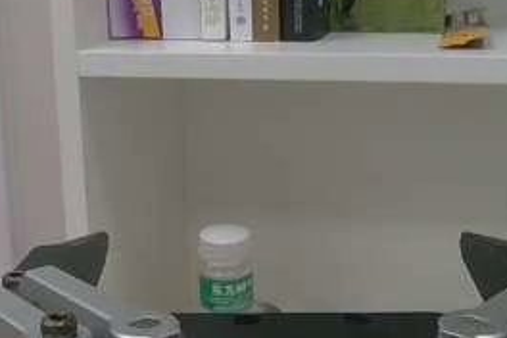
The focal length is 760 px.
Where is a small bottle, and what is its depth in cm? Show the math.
Pixel: (225, 244)
Edge pixels: (200, 268), (250, 268)
Apparent size = 250 - 200 = 50 px
Physical size ≈ 3.7 cm
Depth = focal length × physical size / apparent size = 760 × 3.7 / 50 = 56.2 cm
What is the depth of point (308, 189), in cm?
76.5
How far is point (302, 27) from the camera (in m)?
0.547
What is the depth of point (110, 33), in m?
0.588
